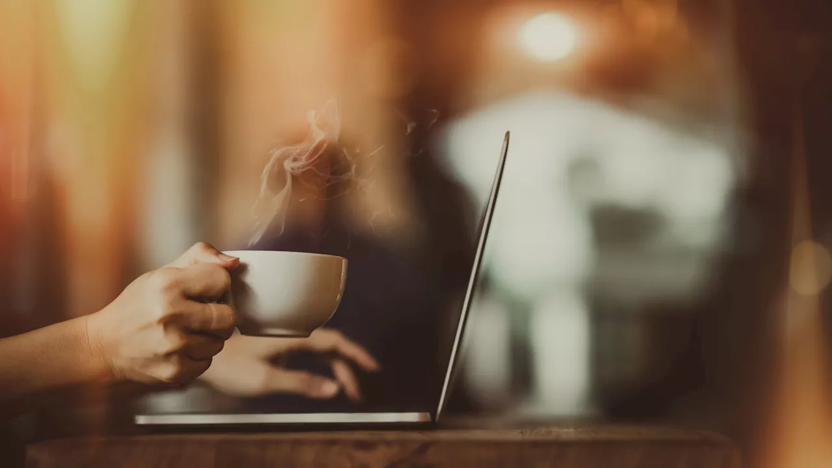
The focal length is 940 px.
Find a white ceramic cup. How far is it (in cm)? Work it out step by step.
Location: (285, 292)
Opposite edges: (229, 299), (344, 284)
Apparent size = sqrt((344 - 229)^2 + (299 - 284)^2) = 116 px
Real size: about 8.4 cm
Distance = focal length * real size / apparent size = 940 * 8.4 / 116 = 68.1 cm
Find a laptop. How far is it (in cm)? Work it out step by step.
Location: (368, 415)
Opposite edges: (138, 425), (478, 281)
Apparent size = sqrt((478 - 138)^2 + (425 - 281)^2) = 369 px
Real size: about 29.2 cm
Distance = focal length * real size / apparent size = 940 * 29.2 / 369 = 74.4 cm
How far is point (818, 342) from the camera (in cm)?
81.5
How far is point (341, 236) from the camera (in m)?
0.81
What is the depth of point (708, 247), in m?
0.81
